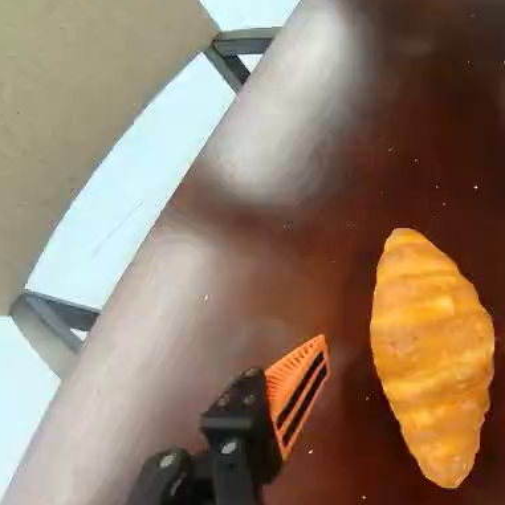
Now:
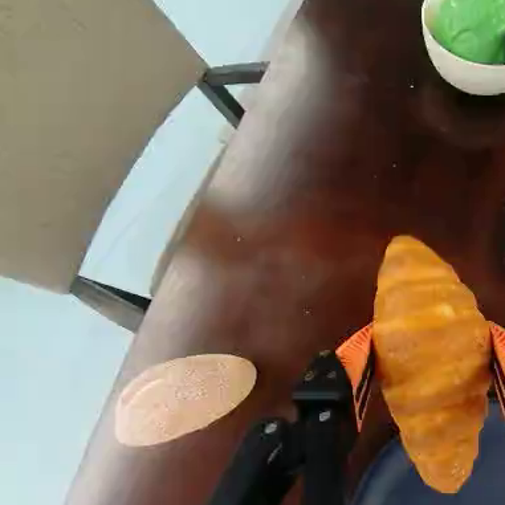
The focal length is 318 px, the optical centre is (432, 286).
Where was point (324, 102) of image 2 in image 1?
[367, 76]
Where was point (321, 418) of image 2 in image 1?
on the gripper
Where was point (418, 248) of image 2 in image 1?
moved
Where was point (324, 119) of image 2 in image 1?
[365, 103]
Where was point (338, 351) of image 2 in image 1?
moved
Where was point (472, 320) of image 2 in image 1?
moved
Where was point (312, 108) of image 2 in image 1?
[348, 83]
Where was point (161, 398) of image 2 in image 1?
out of view
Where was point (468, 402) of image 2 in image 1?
moved
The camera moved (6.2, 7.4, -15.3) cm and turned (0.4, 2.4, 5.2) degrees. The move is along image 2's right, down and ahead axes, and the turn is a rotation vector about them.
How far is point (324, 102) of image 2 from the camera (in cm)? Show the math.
Match in image 1: (367, 76)
Lens distortion: small
Corrected for the turn = (367, 76) rotated by (-0.4, -2.4, -5.2) degrees = (334, 84)
Disparity in y = 84 - 102 = -18 px
Pixels from centre = 84 - 286 = -202 px
Depth = (focal length * move down - pixels from centre * move ahead) / disparity = (318 * 7.4 - (-202) * (-15.3)) / (-18) = (2353.2 - 3090.6) / (-18) = -737.4 / (-18) = 41.0 cm
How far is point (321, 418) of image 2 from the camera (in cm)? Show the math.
Match in image 1: it moves with the camera, so can't triangulate
Estimated depth ≈ 12.2 cm
